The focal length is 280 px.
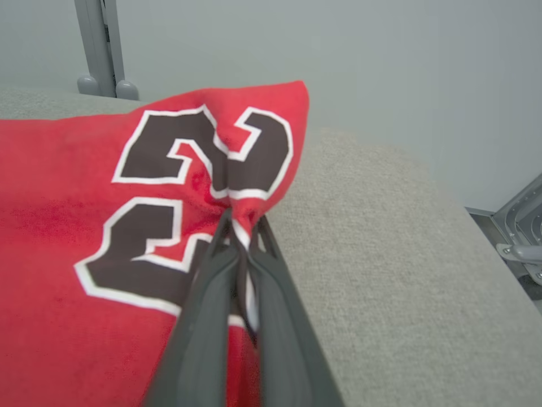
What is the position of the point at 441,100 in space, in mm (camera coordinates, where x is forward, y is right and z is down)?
(538, 320, -195)

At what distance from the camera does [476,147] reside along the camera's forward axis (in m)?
0.600

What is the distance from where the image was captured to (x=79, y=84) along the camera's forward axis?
0.465 meters

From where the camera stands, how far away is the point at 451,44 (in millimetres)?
468

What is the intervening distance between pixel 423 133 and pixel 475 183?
0.653ft

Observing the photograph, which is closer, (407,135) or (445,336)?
(445,336)

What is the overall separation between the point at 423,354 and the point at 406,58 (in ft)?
1.633

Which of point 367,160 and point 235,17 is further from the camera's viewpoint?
point 235,17

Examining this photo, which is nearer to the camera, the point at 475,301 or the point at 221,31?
the point at 475,301

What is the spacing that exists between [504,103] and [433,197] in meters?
0.444

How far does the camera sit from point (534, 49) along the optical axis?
1.520ft

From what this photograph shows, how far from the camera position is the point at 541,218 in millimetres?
658

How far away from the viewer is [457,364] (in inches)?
5.70

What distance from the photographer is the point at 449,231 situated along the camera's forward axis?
222 millimetres

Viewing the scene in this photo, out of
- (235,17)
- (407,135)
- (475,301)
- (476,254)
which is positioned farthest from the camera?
(407,135)

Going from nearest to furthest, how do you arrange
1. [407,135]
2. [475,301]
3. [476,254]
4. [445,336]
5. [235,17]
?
[445,336] → [475,301] → [476,254] → [235,17] → [407,135]

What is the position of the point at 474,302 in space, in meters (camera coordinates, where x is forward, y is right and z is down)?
(0.177, 0.125, 0.061)

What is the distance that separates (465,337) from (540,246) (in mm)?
682

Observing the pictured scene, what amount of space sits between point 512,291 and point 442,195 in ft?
0.306

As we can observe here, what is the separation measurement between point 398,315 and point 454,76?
0.519 m

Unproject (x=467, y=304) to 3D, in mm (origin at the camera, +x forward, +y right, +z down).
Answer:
(174, 119, 61)

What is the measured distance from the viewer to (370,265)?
0.174m

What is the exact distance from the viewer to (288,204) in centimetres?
19.1
